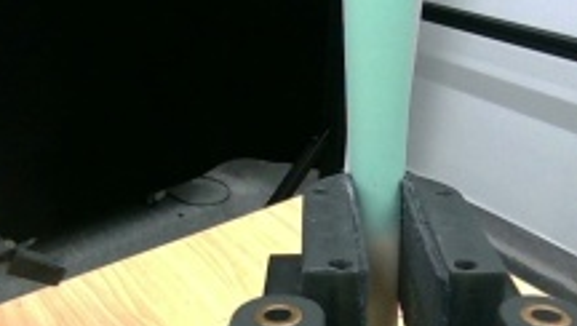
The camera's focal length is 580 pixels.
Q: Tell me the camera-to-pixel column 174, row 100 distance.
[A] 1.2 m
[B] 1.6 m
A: B
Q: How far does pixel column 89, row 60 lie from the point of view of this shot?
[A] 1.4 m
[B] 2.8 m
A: A
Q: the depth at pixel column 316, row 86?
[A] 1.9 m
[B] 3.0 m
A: A
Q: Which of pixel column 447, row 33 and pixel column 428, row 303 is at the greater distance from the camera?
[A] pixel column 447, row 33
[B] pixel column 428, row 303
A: A
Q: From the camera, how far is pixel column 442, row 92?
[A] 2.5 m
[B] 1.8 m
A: B
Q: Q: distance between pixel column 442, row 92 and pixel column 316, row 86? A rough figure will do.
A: 0.4 m
